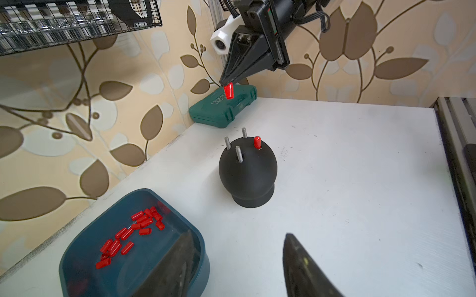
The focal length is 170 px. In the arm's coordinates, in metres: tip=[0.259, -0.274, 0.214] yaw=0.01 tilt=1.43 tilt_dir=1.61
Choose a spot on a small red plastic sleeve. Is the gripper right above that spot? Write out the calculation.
Small red plastic sleeve: at (257, 142)
Spot straight below the gripper: below the image
Gap right in the image ≈ 0.019 m
Gap up in the image ≈ 0.197 m
Image right, in the arm's axes = (cos(yaw), sin(yaw)) = (cos(0.01), sin(0.01)) = (1.000, 0.010)
Image up, in the arm's axes = (-sin(yaw), cos(yaw)) = (-0.010, 1.000)
Move = gap right × image right + gap up × image up = 0.019 × (1.000, 0.010) + 0.197 × (-0.010, 1.000) = (0.017, 0.197) m
New position = tip + move = (0.259, -0.274) + (0.017, 0.197) = (0.276, -0.077) m
Distance to move = √(0.017² + 0.197²) = 0.198 m
Lined up (within 0.02 m)? 0.198 ≥ 0.02, so no
